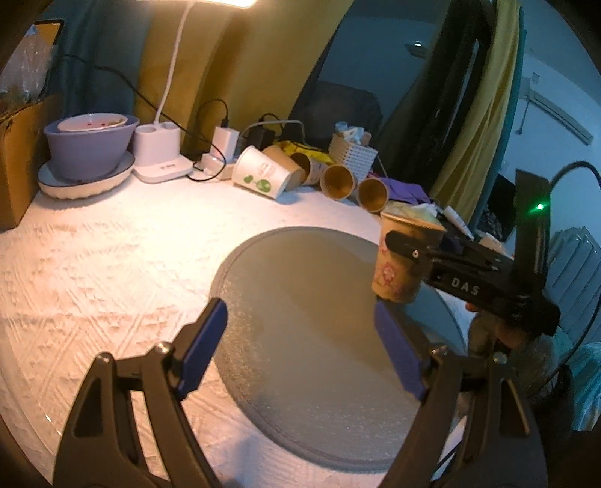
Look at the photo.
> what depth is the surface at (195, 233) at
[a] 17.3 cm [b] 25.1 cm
b
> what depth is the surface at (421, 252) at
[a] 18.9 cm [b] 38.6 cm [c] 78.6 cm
a
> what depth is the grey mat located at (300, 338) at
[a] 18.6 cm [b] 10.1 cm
a
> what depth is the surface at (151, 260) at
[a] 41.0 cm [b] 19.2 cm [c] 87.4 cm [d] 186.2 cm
b
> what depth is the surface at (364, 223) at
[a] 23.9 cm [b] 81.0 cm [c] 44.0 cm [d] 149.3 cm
c
